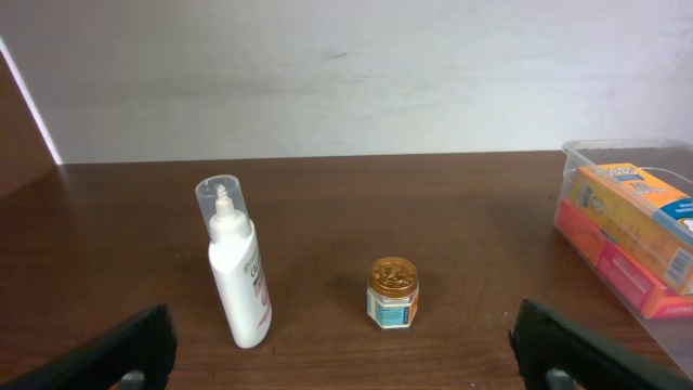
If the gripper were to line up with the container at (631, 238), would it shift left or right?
right
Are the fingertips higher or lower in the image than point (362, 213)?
lower
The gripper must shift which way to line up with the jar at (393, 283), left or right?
right
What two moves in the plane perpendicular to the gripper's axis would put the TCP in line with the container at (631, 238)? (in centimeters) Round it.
right by 25 cm; down by 10 cm
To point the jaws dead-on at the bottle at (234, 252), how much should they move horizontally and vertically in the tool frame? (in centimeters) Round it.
left by 8 cm; down by 7 cm
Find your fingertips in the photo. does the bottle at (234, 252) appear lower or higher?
higher
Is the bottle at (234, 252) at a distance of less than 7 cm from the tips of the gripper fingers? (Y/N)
N
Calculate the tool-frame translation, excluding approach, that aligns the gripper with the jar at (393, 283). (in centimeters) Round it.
right by 4 cm; down by 11 cm
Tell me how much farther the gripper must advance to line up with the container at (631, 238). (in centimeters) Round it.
19 cm
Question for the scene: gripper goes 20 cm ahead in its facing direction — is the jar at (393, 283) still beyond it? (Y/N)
N
